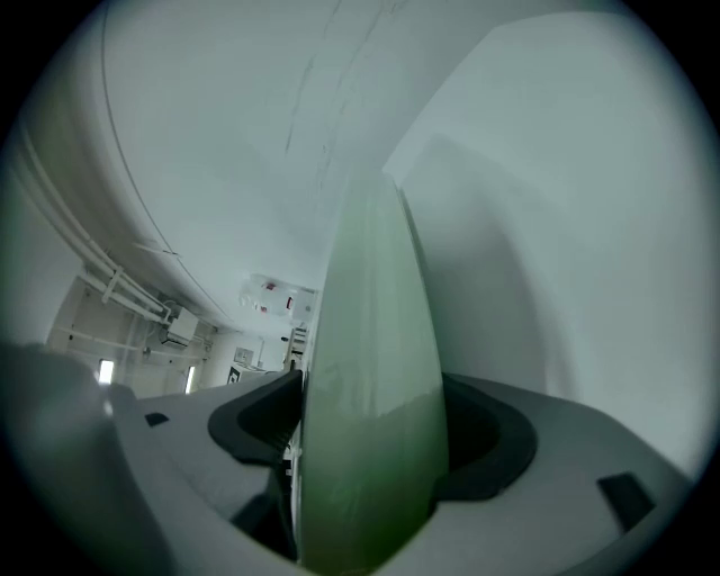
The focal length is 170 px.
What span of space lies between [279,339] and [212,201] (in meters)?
4.550

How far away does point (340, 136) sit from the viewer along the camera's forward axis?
1.421ft

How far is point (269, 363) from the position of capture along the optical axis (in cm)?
442.7

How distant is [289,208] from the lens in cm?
70.7

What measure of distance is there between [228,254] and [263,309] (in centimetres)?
52.5

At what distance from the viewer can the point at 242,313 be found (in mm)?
2394

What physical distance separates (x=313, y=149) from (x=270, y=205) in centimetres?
34.6

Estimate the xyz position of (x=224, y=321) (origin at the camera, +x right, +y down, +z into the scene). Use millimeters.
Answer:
(-3122, 766, 3245)

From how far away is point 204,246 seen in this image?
965mm

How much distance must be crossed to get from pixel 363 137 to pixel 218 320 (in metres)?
4.573

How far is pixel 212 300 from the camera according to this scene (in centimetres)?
204.6

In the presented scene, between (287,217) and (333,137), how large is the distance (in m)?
0.441

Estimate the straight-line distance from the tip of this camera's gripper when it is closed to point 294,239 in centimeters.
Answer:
92.4

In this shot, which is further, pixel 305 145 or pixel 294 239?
pixel 294 239

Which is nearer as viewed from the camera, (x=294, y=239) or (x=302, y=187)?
(x=302, y=187)

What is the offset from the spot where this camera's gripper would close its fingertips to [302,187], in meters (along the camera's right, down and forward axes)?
(-0.231, -0.459, 0.502)

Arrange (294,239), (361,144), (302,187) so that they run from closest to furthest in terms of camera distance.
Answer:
(361,144) → (302,187) → (294,239)

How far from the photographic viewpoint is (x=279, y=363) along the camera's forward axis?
4.561m

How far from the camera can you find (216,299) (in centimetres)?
197.5

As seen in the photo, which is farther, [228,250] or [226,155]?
[228,250]

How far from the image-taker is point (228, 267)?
47.50 inches

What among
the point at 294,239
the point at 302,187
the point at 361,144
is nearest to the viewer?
the point at 361,144

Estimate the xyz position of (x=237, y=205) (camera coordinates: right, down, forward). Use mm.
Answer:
(-601, -403, 678)

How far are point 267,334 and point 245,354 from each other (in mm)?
1196

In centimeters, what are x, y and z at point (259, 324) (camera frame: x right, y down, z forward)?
(-197.1, 71.5, 297.8)
